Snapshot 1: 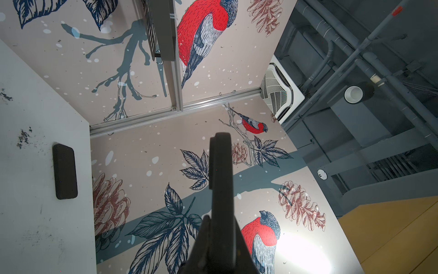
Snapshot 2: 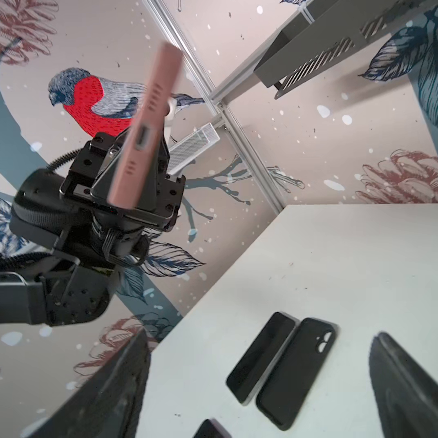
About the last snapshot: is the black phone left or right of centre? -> right
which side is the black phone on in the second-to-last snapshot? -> left
